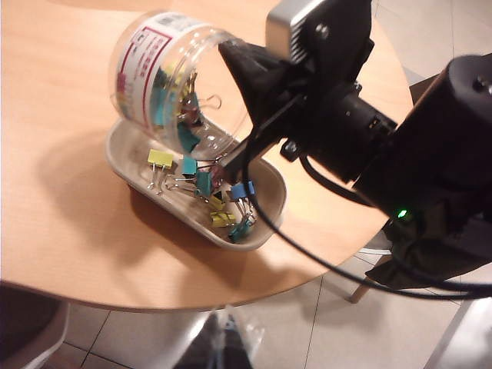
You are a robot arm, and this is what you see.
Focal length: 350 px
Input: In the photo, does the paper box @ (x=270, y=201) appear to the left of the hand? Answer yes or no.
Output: no
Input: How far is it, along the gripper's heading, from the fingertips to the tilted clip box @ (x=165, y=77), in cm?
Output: 18.4
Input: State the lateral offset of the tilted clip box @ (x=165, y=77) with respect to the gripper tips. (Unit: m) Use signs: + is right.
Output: -0.053
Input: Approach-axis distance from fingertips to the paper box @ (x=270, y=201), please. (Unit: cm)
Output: 26.0
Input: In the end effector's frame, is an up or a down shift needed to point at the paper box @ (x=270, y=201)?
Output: down
